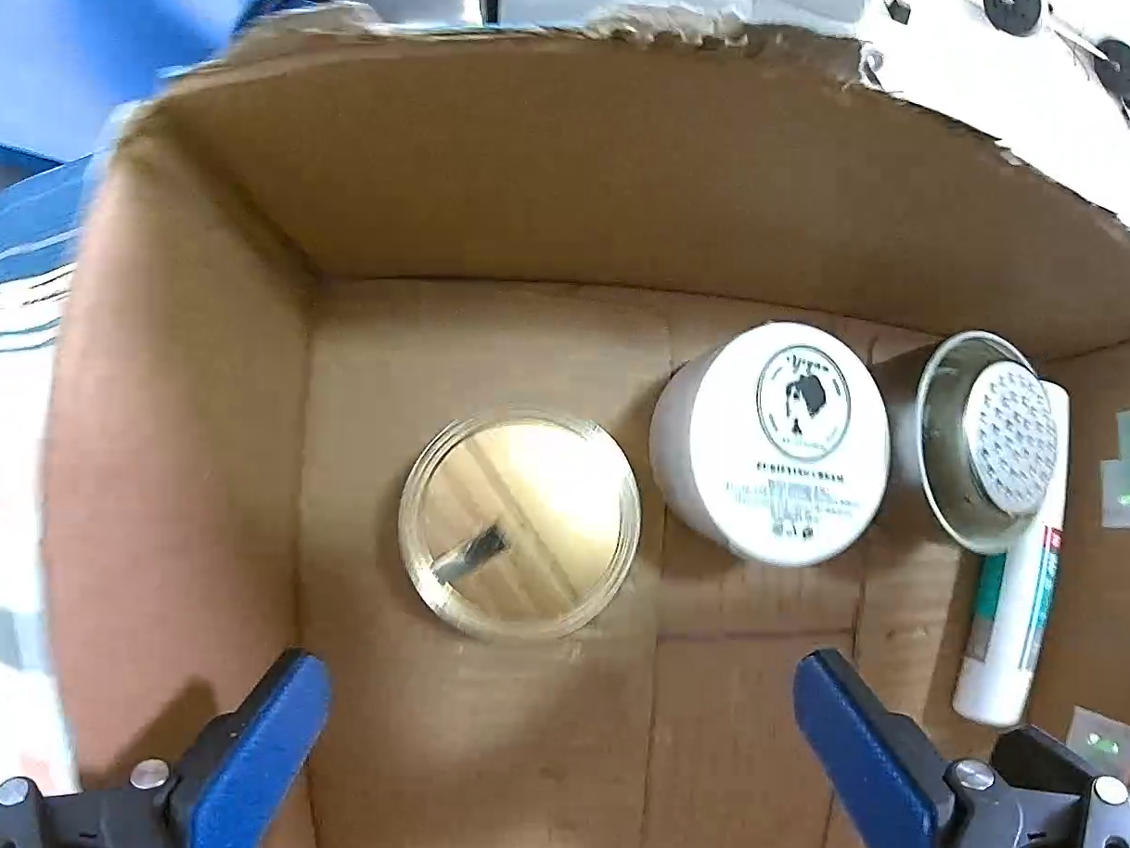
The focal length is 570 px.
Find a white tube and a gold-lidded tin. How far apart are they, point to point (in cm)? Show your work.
White tube: at (1015, 590), depth ≈ 17.4 cm
Gold-lidded tin: at (520, 510), depth ≈ 15.9 cm
Gap across the image ≈ 20.0 cm
Depth gap = 17.4 − 15.9 = 1.5 cm
Straight-line distance = √(gap across the image² + depth gap²) = √(20.0² + 1.5²) = 20.1 cm
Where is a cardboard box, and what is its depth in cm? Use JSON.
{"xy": [592, 845], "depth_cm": 18.7}
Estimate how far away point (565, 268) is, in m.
0.176
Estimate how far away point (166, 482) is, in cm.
11.3
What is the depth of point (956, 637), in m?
0.193
